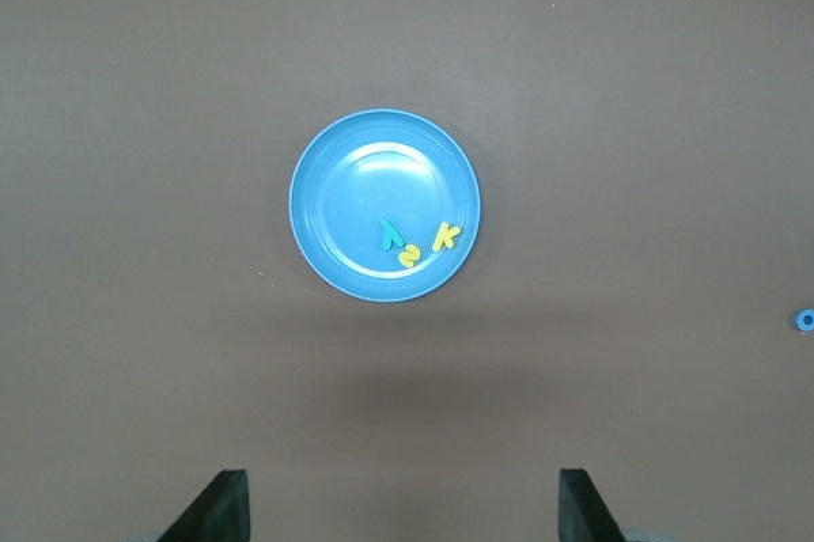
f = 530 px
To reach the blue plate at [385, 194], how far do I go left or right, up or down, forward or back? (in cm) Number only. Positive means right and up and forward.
[-4.8, 11.9, 40.9]

